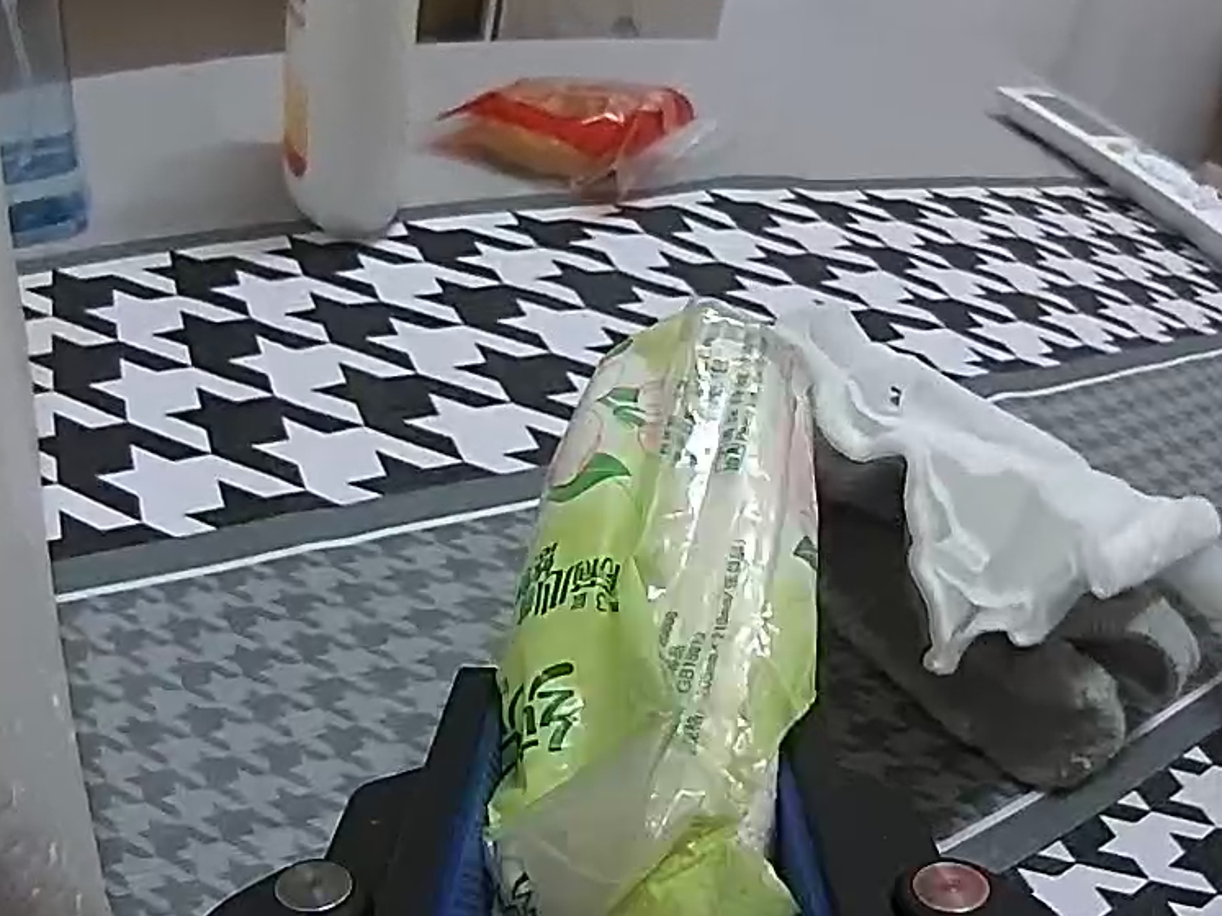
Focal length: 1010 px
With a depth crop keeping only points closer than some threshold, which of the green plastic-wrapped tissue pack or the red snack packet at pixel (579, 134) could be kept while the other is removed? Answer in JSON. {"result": "the green plastic-wrapped tissue pack"}
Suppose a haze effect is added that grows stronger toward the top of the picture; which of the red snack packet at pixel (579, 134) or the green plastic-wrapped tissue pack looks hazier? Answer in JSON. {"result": "the red snack packet"}
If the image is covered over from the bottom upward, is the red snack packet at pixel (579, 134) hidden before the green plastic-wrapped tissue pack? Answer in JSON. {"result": "no"}
